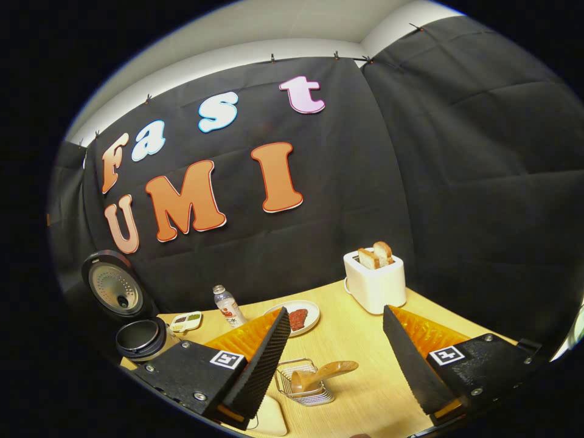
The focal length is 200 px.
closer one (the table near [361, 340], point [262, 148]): The table near [361, 340].
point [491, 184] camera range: 37.1 centimeters.
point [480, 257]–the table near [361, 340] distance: 54.9 centimeters.
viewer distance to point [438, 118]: 49.8 centimeters.
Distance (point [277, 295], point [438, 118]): 106.4 centimeters.
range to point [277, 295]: 79.3 centimeters.
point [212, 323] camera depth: 62.7 centimeters.
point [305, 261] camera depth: 78.7 centimeters.
